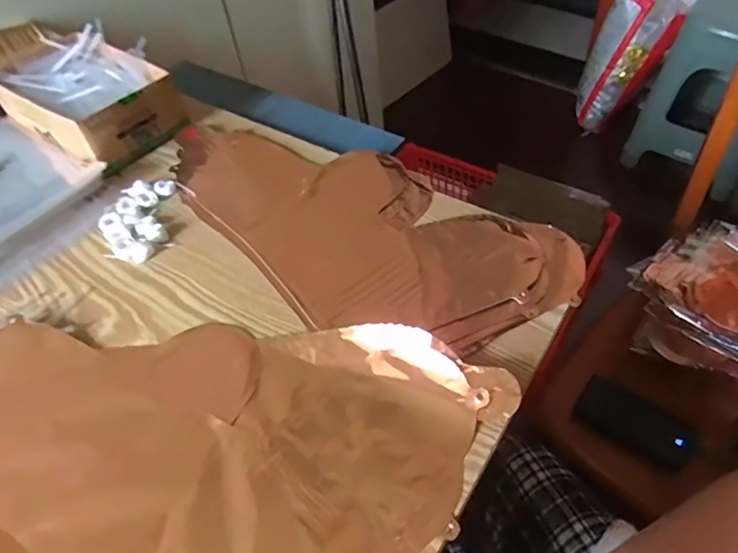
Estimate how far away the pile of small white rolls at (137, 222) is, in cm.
54.8
